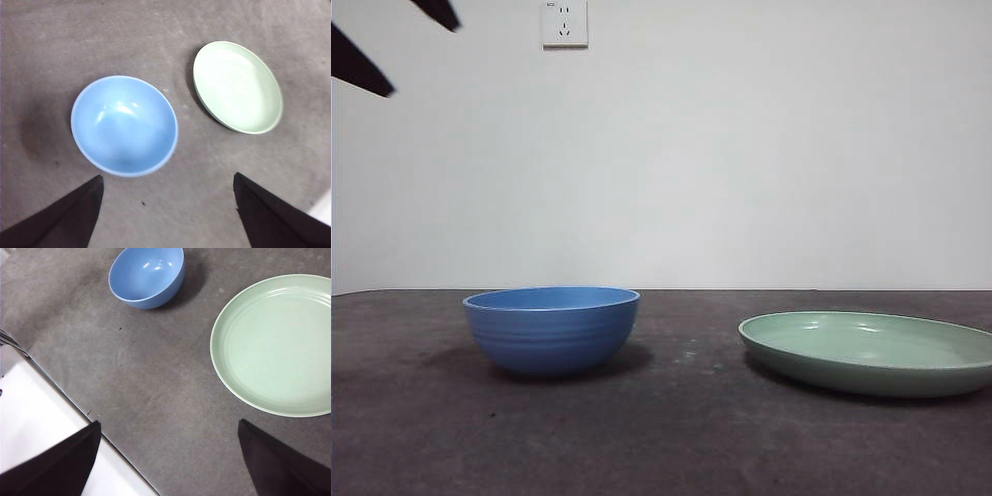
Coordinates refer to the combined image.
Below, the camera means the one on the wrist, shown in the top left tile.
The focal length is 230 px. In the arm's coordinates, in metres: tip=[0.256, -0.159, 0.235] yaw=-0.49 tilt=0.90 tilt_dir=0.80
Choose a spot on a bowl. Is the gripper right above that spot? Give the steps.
Bowl: at (124, 126)
Going straight down, the gripper lands at: (114, 222)
Gap right in the picture ~ -0.003 m
Gap up in the picture ~ 0.129 m
Picture right, in the arm's axes = (cos(yaw), sin(yaw)) = (cos(-0.49), sin(-0.49)) = (0.882, -0.471)
Picture up, in the arm's axes = (-sin(yaw), cos(yaw)) = (0.471, 0.882)
Move = gap right * picture right + gap up * picture up = -0.003 * (0.882, -0.471) + 0.129 * (0.471, 0.882) = (0.058, 0.115) m
Target = tip + move = (0.256, -0.159) + (0.058, 0.115) = (0.314, -0.044) m
Distance to move = sqrt(0.058**2 + 0.115**2) = 0.129 m
Lined up (within 0.02 m)? 0.129 >= 0.02, so no
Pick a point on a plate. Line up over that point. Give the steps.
Plate: at (238, 87)
Going straight down, the gripper lands at: (114, 222)
Gap right in the picture ~ 0.219 m
Gap up in the picture ~ 0.261 m
Picture right, in the arm's axes = (cos(yaw), sin(yaw)) = (cos(-0.49), sin(-0.49)) = (0.882, -0.471)
Picture up, in the arm's axes = (-sin(yaw), cos(yaw)) = (0.471, 0.882)
Move = gap right * picture right + gap up * picture up = 0.219 * (0.882, -0.471) + 0.261 * (0.471, 0.882) = (0.316, 0.127) m
Target = tip + move = (0.256, -0.159) + (0.316, 0.127) = (0.572, -0.032) m
Distance to move = sqrt(0.316**2 + 0.127**2) = 0.341 m
Already lined up (within 0.02 m)? 0.341 >= 0.02, so no
